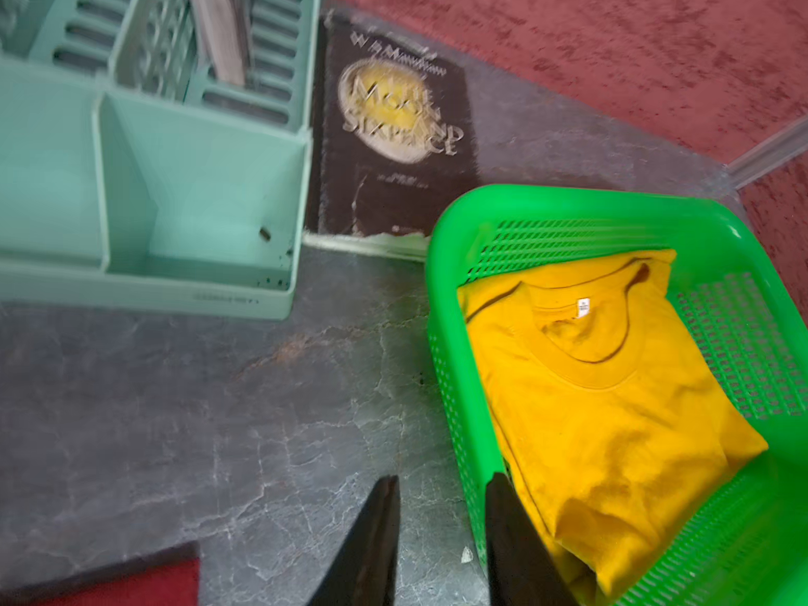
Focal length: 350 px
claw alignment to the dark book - Left by 37 mm and up by 55 mm
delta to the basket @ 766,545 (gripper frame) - Right by 223 mm, down by 167 mm and forward by 78 mm
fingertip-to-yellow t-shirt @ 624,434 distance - 259 mm
